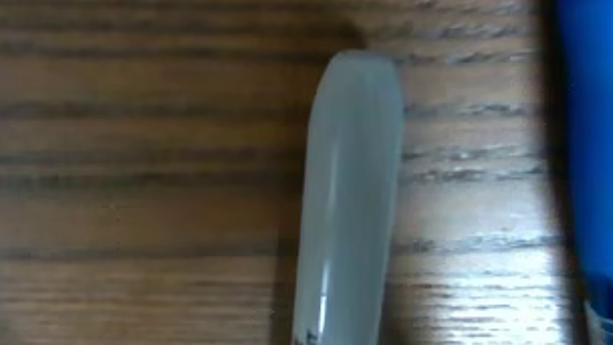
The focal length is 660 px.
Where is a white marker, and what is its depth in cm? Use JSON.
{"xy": [357, 113], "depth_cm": 7.7}
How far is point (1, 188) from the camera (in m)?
0.088
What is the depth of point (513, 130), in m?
0.083
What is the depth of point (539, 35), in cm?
7.8
